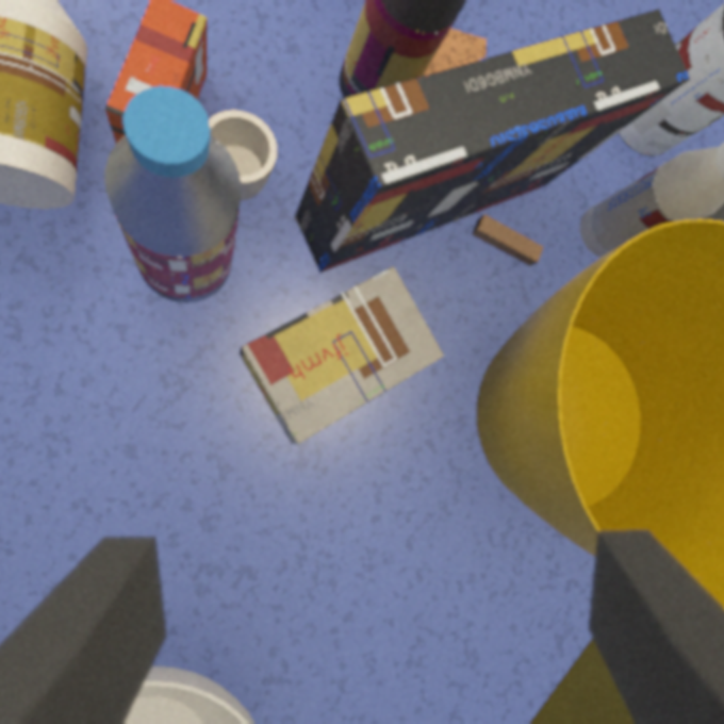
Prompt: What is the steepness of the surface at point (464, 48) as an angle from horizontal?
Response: 0°

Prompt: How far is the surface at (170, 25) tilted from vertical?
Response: 90°

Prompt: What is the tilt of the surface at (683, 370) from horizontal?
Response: 76°

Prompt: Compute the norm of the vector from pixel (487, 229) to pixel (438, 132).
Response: 6.6 in

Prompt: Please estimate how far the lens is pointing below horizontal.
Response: 74°

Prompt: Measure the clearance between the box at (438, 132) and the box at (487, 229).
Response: 0.2 in

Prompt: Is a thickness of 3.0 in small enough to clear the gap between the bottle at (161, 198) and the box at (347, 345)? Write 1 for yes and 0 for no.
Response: 0

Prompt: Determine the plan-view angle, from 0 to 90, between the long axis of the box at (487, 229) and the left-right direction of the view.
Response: 23°

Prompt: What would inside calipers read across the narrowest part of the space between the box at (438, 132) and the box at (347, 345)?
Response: 0.7 in

